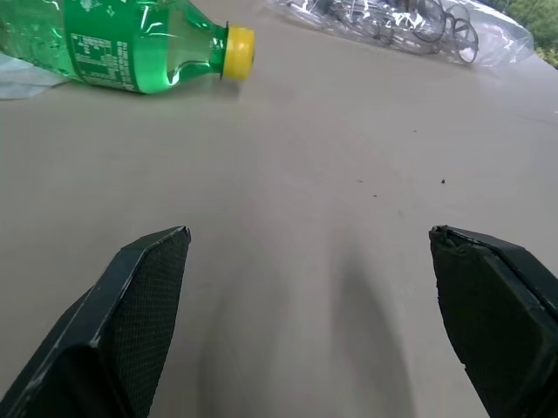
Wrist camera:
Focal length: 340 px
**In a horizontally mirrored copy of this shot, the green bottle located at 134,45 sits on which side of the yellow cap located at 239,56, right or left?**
right

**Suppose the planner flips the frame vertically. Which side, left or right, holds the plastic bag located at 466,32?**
right

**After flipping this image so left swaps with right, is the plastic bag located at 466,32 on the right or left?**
left

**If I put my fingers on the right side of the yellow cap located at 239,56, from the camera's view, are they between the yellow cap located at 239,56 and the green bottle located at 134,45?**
no

